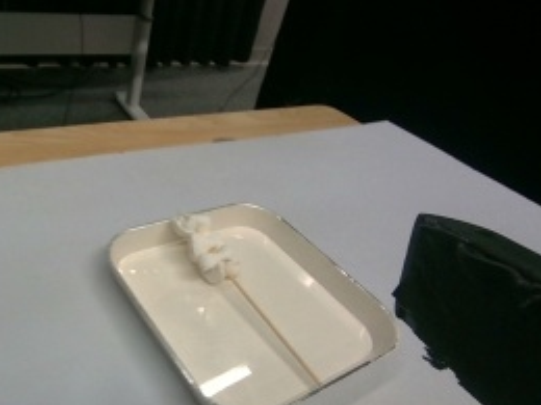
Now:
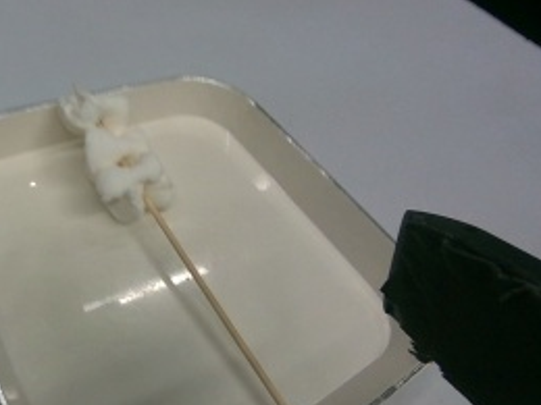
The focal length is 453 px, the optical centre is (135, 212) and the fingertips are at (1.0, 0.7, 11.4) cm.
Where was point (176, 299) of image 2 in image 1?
[248, 323]
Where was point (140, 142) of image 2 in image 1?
[219, 240]
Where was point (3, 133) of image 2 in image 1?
[143, 236]
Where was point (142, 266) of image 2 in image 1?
[227, 307]
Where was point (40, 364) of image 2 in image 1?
[187, 352]
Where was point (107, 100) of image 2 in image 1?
[199, 218]
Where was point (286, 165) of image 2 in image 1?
[302, 253]
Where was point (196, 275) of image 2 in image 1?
[259, 311]
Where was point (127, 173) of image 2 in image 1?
[215, 256]
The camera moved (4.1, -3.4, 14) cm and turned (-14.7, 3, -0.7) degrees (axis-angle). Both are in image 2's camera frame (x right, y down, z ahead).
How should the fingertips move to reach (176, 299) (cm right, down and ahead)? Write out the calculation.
Same point in image 1: (248, 323)
Lens distortion: small
Without the rotation = (248, 323) rotated by (14.7, -3, 0.7) degrees = (220, 205)
Shift in y = 205 - 299 = -94 px
Pixels from centre = 205 - 212 = -7 px
Depth = (focal length * move down - pixels from centre * move ahead) / shift = (453 * (-3.4) - (-7) * 14) / (-94) = (-1540.2 - (-98)) / (-94) = -1442.2 / (-94) = 15.3 cm
Right of the camera = (x - centre x) * depth / focal length = (176 - 135) * 15.3 / 453 = 1.4 cm
Down from the camera = (y - centre y) * depth / focal length = (299 - 212) * 15.3 / 453 = 2.9 cm
Offset = (right, down, depth) - fingertips = (1.4, 2.9, 15.3) - (1.0, 0.7, 11.4) = (0.4, 2.2, 3.9) cm
Between the fingers? no
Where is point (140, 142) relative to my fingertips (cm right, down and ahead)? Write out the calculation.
Same point in image 1: (219, 240)
Lens distortion: small
Without the rotation = (219, 240) rotated by (14.7, -3, 0.7) degrees = (196, 124)
Shift in x = 196 - 140 = 56 px
Pixels from centre = 196 - 135 = 61 px
Depth = (focal length * move right - pixels from centre * move ahead) / shift = (453 * 4.1 - 61 * 14) / 56 = (1857.3 - 854) / 56 = 1003.3 / 56 = 17.9 cm
Right of the camera = (x - centre x) * depth / focal length = (140 - 135) * 17.9 / 453 = 0.2 cm
Down from the camera = (y - centre y) * depth / focal length = (142 - 212) * 17.9 / 453 = -2.8 cm
Offset = (right, down, depth) - fingertips = (0.2, -2.8, 17.9) - (1.0, 0.7, 11.4) = (-0.8, -3.5, 6.5) cm
Between the fingers? no
